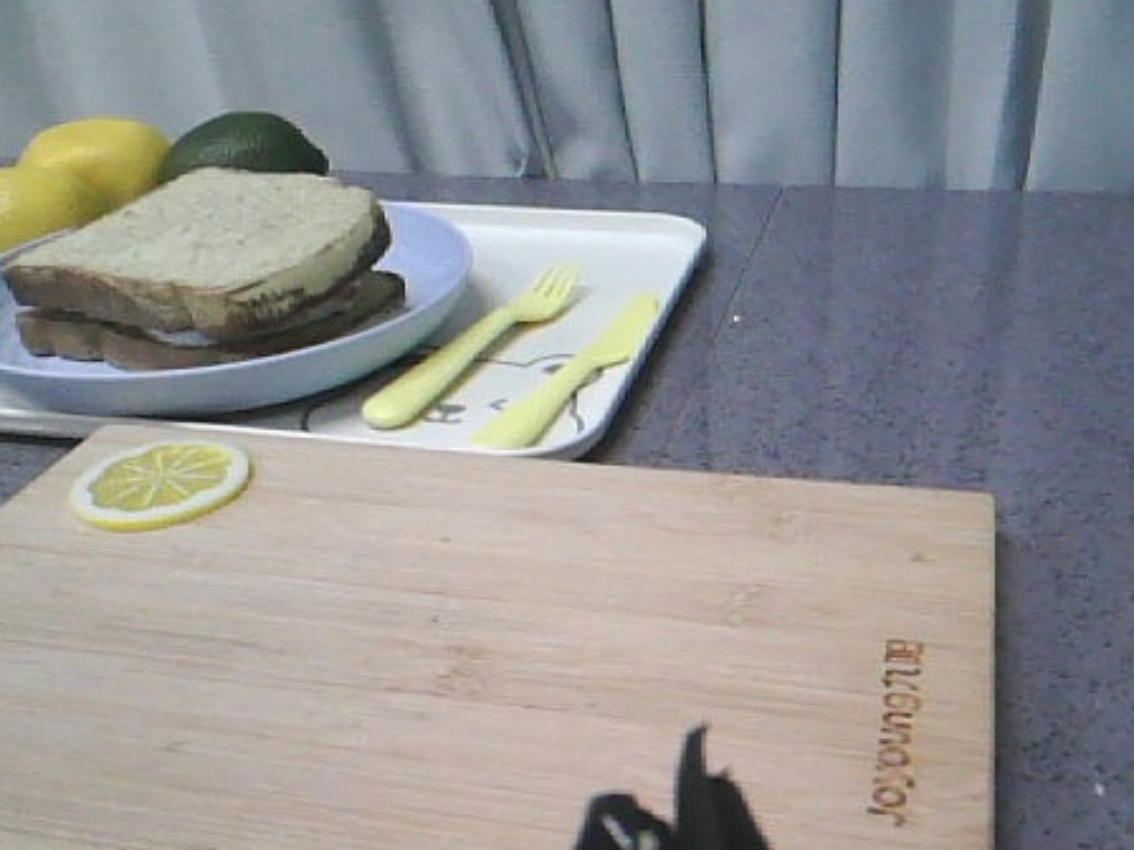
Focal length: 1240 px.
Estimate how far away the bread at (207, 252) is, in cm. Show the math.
Real size ≈ 13.8 cm
Edge pixels: (46, 241), (372, 265)
Size in the image = sqrt((372 - 46)^2 + (265 - 241)^2) = 327 px
Distance from the camera = focal length * real size / size in the image = 1240 * 13.8 / 327 = 52.3 cm
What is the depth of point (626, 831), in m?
0.103
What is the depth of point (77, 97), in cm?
82.4
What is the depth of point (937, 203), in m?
0.702
